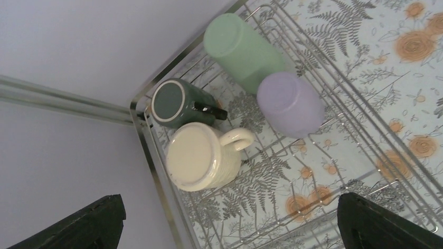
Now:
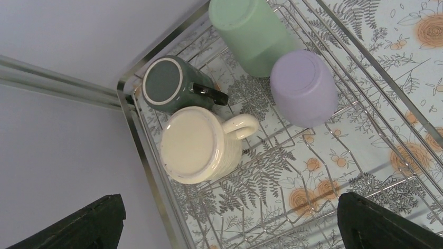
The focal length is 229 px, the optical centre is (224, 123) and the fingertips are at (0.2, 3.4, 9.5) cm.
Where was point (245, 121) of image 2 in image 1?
[240, 134]
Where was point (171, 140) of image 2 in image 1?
[175, 152]
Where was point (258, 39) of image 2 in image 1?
[248, 62]
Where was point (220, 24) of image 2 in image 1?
[213, 52]
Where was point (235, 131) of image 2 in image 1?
[232, 143]
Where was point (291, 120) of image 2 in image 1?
[282, 132]
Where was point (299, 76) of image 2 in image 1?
[280, 94]
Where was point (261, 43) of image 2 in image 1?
[252, 65]
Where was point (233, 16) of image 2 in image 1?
[223, 45]
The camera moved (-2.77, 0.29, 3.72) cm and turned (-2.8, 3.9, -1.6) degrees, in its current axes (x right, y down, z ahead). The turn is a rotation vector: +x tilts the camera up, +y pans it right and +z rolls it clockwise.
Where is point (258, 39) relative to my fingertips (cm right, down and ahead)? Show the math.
In image 1: (248, 62)
Lens distortion: small
Corrected for the turn = (248, 62) rotated by (2.8, -3.9, 1.6) degrees = (234, 51)
Shift in x = 234 − 258 = -24 px
Pixels from centre = 234 − 224 = 10 px
Depth = (focal length × move right − pixels from centre × move ahead) ÷ shift = (229 × (-2.77) − 10 × 3.72) ÷ (-24) = (-634.33 − 37.2) ÷ (-24) = -671.53 ÷ (-24) = 28.0 cm
Right of the camera = (x − centre x) × depth ÷ focal length = (258 − 224) × 28.0 ÷ 229 = 4.2 cm
Down from the camera = (y − centre y) × depth ÷ focal length = (39 − 123) × 28.0 ÷ 229 = -10.3 cm
Offset = (right, down, depth) − fingertips = (4.2, -10.3, 28.0) − (0.2, 3.4, 9.5) = (4.0, -13.7, 18.5) cm
Is that point where the fingertips would close? no
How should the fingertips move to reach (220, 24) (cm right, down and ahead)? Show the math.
In image 1: (213, 52)
Lens distortion: small
Corrected for the turn = (213, 52) rotated by (2.8, -3.9, 1.6) degrees = (199, 39)
Shift in x = 199 − 220 = -21 px
Pixels from centre = 199 − 224 = -25 px
Depth = (focal length × move right − pixels from centre × move ahead) ÷ shift = (229 × (-2.77) − (-25) × 3.72) ÷ (-21) = (-634.33 − (-93)) ÷ (-21) = -541.33 ÷ (-21) = 25.8 cm
Right of the camera = (x − centre x) × depth ÷ focal length = (220 − 224) × 25.8 ÷ 229 = -0.5 cm
Down from the camera = (y − centre y) × depth ÷ focal length = (24 − 123) × 25.8 ÷ 229 = -11.2 cm
Offset = (right, down, depth) − fingertips = (-0.5, -11.2, 25.8) − (0.2, 3.4, 9.5) = (-0.7, -14.6, 16.3) cm
Is that point where the fingertips would close? no
